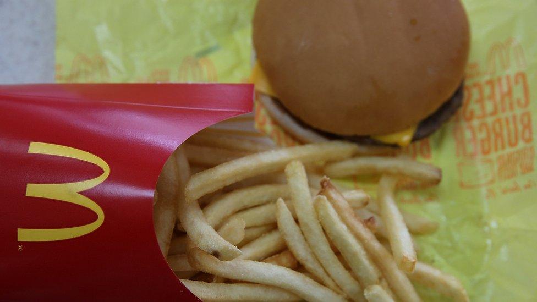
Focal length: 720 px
closer: the melted cheese slice at pixel column 385, row 138 or the fry at pixel column 263, row 166:
the fry
the fry at pixel column 263, row 166 width, estimated:
0.8 cm
